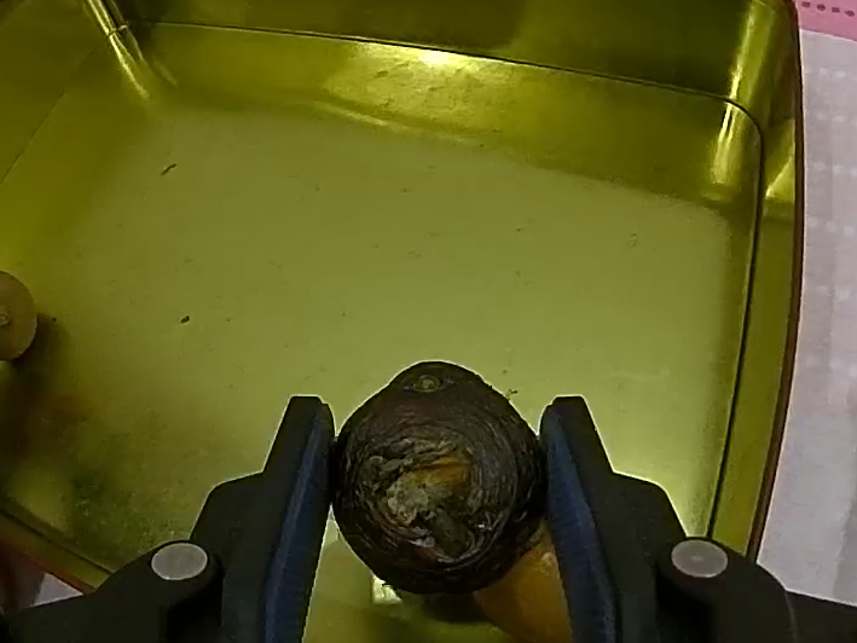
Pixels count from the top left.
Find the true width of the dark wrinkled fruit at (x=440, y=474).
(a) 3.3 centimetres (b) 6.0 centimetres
a
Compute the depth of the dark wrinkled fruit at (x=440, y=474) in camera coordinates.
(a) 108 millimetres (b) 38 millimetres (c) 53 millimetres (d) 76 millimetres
a
